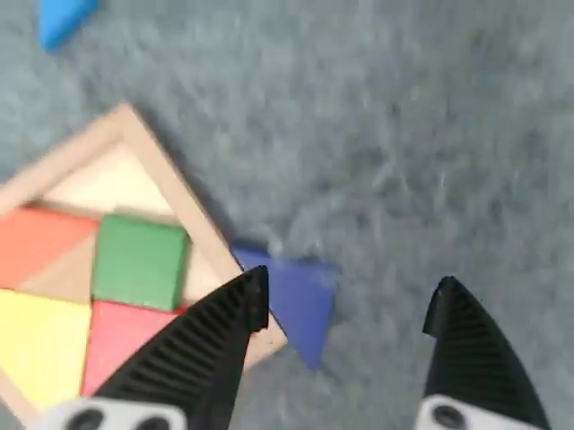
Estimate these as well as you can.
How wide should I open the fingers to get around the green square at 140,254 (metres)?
0.039 m.
